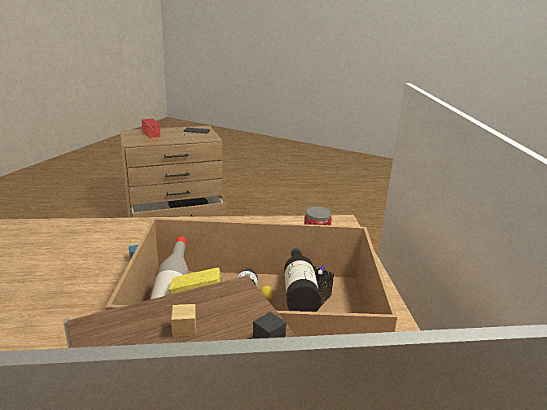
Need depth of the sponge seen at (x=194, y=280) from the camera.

1.096 metres

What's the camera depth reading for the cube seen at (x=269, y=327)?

0.734 metres

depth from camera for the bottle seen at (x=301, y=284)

1.062 metres

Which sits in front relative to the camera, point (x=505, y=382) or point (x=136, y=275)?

Point (x=505, y=382)

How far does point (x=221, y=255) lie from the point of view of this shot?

1.385 metres

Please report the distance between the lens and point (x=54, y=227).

1.621 metres

